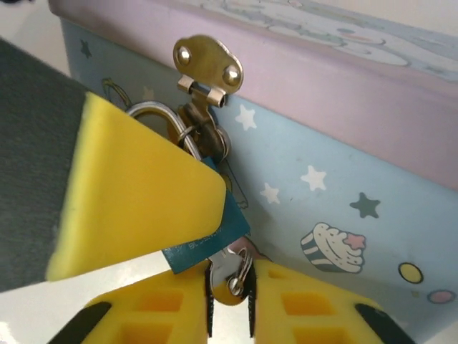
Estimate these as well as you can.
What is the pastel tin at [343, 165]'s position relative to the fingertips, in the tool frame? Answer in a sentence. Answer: My fingers reach the pastel tin at [343, 165] once I move 2.5 cm to the right, 4.5 cm up and 1.1 cm back.
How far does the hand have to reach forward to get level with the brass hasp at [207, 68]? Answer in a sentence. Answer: The along-axis distance from the fingertips to the brass hasp at [207, 68] works out to 0.7 cm.
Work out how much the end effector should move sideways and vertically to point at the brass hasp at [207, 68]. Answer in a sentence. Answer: Relative to where the gripper currently aims, the brass hasp at [207, 68] lies 0.7 cm to the left and 6.4 cm up.
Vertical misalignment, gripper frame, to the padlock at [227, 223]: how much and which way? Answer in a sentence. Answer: The tool-frame vertical offset from the gripper line to the padlock at [227, 223] comes out to 2.6 cm up.
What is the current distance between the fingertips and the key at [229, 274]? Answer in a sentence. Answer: The key at [229, 274] sits 1.8 cm from the gripper's fingertips.
